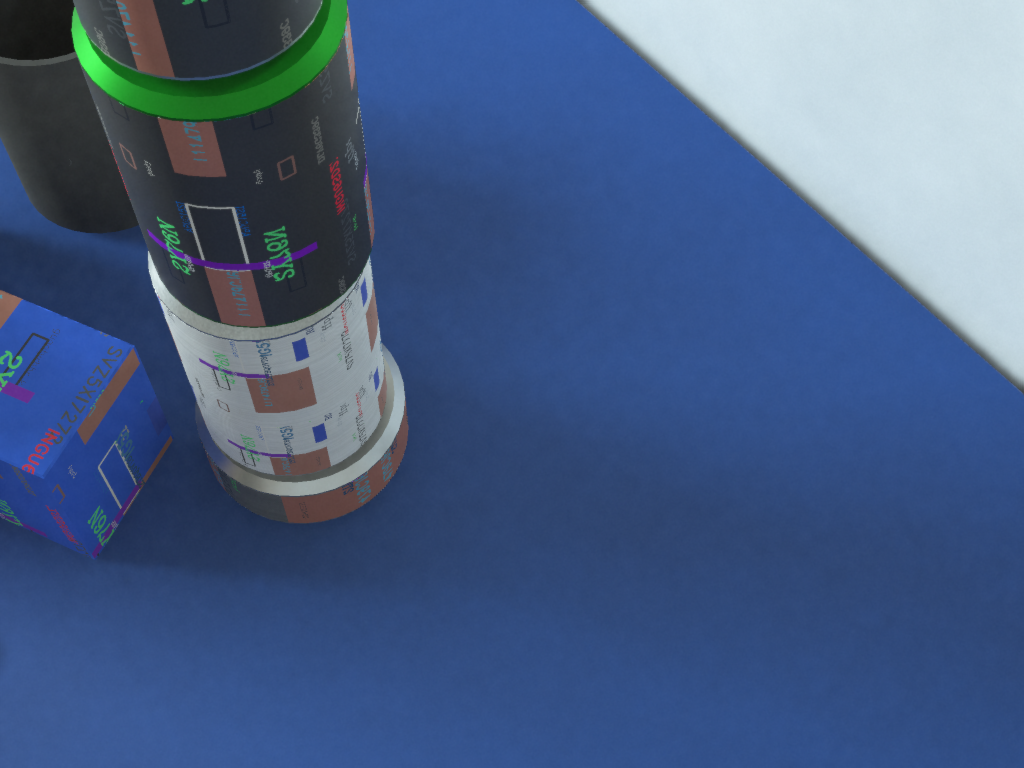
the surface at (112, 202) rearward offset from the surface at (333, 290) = 0.182 m
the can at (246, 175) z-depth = 0.385 m
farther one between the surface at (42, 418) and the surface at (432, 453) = The surface at (432, 453)
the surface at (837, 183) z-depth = 0.651 m
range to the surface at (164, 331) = 0.625 m
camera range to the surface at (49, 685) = 0.546 m
